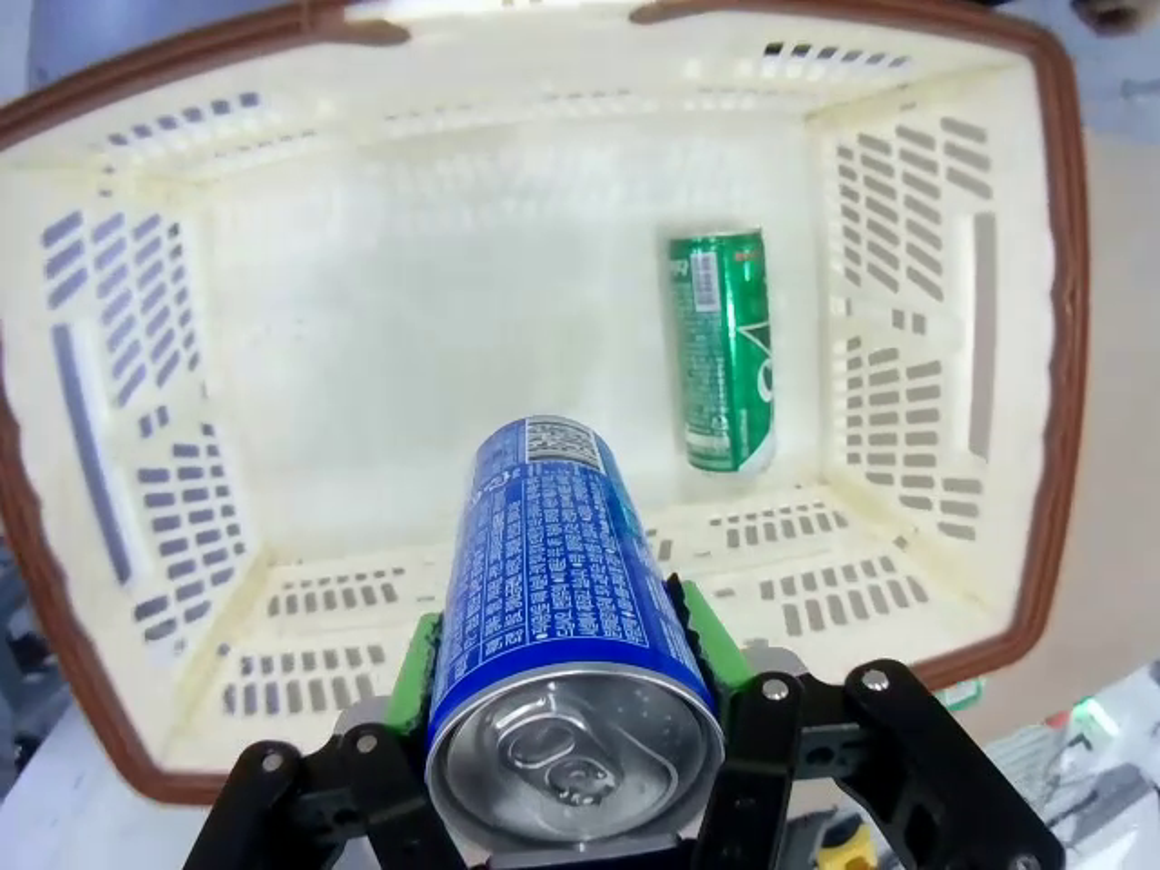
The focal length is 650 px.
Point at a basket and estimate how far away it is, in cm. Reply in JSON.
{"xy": [319, 240], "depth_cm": 32.2}
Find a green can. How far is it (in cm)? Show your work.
Pixel: (718, 267)
Edge pixels: (714, 235), (735, 469)
Size in the image = sqrt((735 - 714)**2 + (469 - 235)**2) = 235 px
Physical size ~ 12.4 cm
Depth = focal length * physical size / size in the image = 650 * 12.4 / 235 = 34.3 cm
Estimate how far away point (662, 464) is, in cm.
39.1
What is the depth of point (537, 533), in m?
0.139
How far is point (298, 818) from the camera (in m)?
0.091
